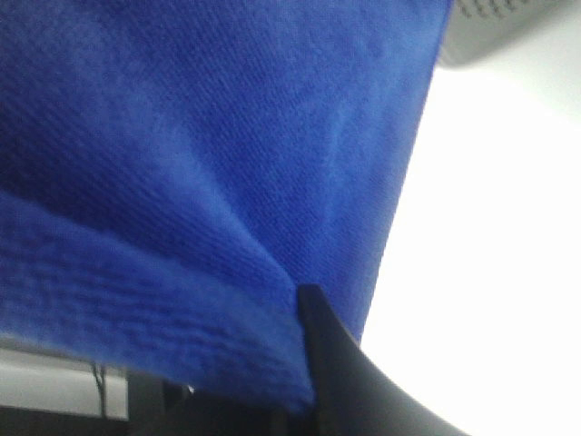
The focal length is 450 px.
range to pixel column 559, row 94	13.4 inches
pixel column 470, row 213 observed depth	13.9 inches
pixel column 332, row 319 camera range	3.8 inches
spatial distance pixel column 491, row 255 to pixel column 482, row 232	0.7 inches
